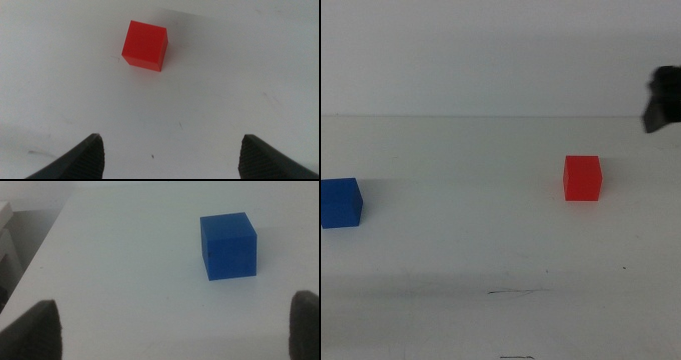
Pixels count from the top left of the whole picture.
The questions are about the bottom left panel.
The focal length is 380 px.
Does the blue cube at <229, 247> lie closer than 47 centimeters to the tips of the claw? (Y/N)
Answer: Y
